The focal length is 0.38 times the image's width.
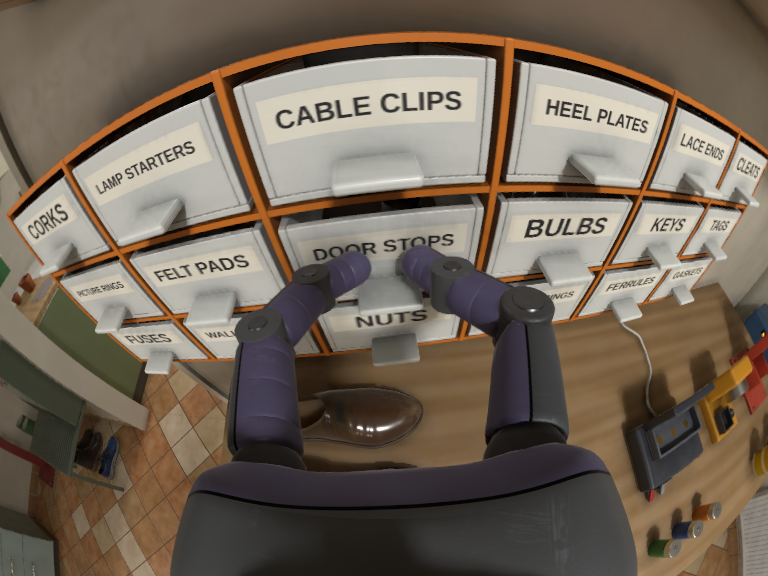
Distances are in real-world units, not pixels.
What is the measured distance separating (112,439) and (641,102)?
7.631 feet

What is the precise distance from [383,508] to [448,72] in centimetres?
11.9

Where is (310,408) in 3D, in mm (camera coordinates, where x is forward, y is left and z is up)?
(431, 117, -191)

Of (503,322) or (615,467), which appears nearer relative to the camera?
(503,322)

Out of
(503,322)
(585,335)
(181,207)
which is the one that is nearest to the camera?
(503,322)

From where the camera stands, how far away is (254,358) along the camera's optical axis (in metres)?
0.077

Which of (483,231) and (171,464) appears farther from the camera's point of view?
(171,464)

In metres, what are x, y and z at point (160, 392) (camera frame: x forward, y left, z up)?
(1.384, 1.394, -0.652)

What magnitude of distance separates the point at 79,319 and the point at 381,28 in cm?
183.0

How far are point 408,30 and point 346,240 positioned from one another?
0.608 feet

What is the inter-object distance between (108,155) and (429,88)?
14.2 cm

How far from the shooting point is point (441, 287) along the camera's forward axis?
109mm

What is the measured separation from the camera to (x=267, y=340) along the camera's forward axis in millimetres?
85

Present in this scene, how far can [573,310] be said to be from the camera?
209mm

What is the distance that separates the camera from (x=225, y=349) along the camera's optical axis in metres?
0.210

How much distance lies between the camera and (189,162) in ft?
0.315

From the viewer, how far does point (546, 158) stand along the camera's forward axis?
0.109 meters

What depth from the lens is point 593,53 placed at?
0.164 m

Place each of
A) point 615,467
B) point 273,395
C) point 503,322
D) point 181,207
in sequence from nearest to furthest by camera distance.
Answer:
1. point 273,395
2. point 503,322
3. point 181,207
4. point 615,467

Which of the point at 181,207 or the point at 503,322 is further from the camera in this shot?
the point at 181,207

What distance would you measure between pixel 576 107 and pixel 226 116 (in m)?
0.140

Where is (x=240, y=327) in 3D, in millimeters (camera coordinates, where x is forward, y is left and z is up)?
(90, 48, -13)

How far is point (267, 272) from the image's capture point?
150 millimetres
